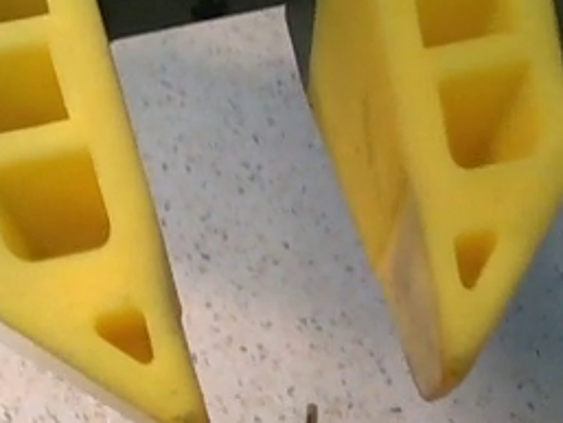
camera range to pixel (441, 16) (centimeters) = 10
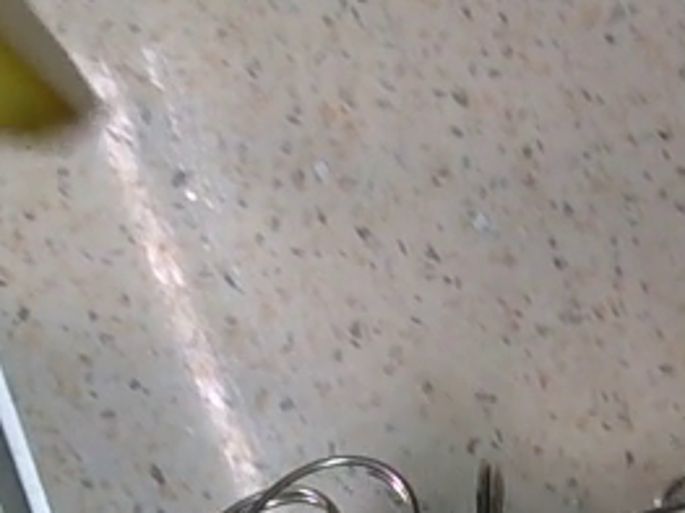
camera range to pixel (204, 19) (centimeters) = 26
